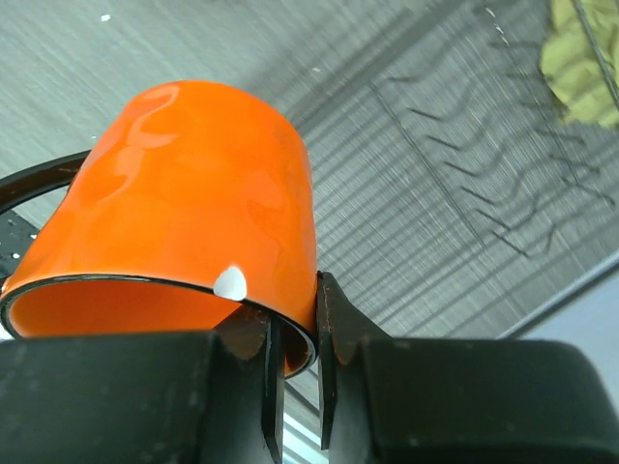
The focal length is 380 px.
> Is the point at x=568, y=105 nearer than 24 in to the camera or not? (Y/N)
Y
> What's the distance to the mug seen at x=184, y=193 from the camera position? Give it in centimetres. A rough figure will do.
10 cm
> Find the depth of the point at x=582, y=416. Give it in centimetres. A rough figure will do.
3 cm
